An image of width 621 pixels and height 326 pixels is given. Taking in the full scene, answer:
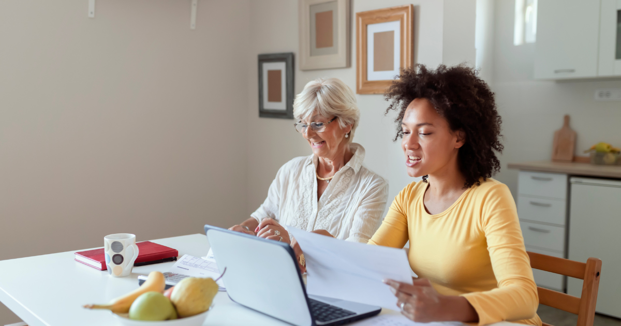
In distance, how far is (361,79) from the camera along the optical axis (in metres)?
2.87

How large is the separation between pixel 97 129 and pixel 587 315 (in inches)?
99.0

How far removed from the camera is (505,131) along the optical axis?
378 centimetres

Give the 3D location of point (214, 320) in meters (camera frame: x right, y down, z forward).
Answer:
(-0.20, 0.33, 1.04)

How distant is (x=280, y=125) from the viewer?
3.40 m

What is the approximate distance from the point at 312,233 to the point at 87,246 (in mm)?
2188

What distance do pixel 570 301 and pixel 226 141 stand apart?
2.60 metres

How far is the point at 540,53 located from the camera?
3.29 meters

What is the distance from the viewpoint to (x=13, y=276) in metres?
1.35

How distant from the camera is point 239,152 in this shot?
140 inches

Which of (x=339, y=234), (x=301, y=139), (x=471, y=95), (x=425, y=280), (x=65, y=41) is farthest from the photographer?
(x=301, y=139)

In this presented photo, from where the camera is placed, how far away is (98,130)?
2.76 meters

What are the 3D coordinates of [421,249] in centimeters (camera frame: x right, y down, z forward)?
(31, 24, 136)

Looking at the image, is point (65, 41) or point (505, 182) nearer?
point (65, 41)

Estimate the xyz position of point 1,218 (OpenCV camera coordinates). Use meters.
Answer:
(-1.54, 0.28, 2.43)

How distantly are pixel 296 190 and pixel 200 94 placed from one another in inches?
59.5

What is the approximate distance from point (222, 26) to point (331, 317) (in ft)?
9.04

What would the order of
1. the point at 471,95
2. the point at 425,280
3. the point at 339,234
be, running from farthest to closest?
the point at 339,234 → the point at 471,95 → the point at 425,280

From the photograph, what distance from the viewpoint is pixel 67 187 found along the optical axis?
105 inches

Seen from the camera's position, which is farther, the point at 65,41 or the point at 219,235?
the point at 65,41

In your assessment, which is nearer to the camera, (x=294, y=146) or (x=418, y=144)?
(x=418, y=144)

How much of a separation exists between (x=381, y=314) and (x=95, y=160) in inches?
87.3

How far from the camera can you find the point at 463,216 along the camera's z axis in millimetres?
1280
